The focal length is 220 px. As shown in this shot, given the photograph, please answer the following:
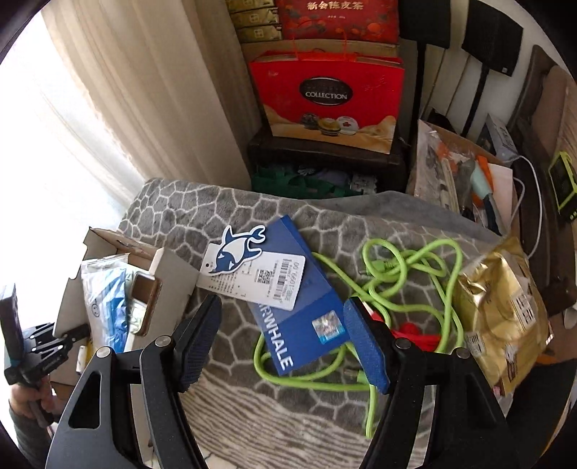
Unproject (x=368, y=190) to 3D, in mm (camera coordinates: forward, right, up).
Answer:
(634, 261, 151)

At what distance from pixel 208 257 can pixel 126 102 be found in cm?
29.2

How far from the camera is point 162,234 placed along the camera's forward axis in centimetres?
26.0

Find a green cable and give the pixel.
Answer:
[415, 267]

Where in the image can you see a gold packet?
[501, 314]

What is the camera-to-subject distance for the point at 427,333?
15.6 centimetres

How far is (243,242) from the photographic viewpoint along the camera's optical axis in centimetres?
22.6

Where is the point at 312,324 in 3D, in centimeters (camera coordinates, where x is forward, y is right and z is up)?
(16.2, 2.3, -6.5)

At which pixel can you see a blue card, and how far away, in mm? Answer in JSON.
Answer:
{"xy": [307, 310], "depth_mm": 171}

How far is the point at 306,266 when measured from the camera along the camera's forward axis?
0.194 metres

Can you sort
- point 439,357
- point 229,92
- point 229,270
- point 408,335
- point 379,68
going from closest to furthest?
point 439,357 < point 408,335 < point 229,270 < point 379,68 < point 229,92

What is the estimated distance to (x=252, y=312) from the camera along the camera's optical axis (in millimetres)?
187

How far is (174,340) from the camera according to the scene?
0.234 feet

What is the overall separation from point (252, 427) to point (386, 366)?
16.2cm

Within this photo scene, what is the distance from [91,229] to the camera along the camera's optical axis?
21.6 cm

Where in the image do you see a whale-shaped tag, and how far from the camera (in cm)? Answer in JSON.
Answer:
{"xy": [238, 253], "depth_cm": 22.1}

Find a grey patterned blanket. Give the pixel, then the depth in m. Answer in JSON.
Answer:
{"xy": [202, 217], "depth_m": 0.257}

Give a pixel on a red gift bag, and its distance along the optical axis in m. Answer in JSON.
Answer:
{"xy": [328, 97], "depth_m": 0.405}

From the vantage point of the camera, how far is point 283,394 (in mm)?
157

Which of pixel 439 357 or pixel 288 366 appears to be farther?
pixel 288 366

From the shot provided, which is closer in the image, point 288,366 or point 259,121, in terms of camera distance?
point 288,366

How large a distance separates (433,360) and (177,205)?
0.309m

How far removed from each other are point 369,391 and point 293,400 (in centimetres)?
6.5
